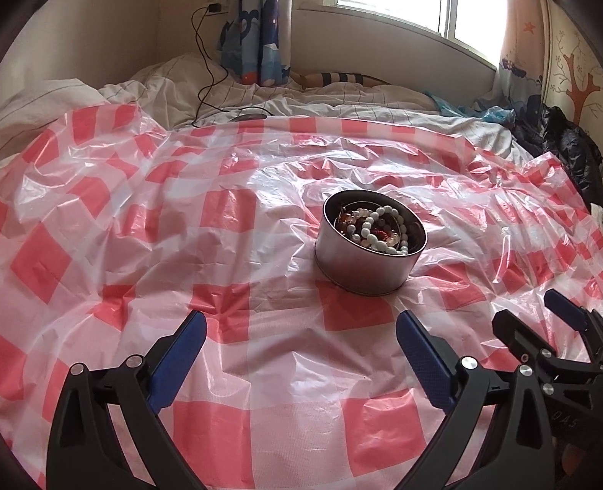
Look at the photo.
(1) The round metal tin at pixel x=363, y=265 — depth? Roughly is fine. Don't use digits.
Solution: Seven inches
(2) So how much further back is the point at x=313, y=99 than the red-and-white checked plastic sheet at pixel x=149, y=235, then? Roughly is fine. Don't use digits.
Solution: Eighteen inches
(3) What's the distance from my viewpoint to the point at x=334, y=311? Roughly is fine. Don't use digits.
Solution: Seven inches
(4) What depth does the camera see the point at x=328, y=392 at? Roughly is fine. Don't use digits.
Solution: Five inches
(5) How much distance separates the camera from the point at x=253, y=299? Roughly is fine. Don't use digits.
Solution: Seven inches
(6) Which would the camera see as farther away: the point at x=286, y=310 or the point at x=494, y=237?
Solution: The point at x=494, y=237
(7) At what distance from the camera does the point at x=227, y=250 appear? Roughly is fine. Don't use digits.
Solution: Eight inches
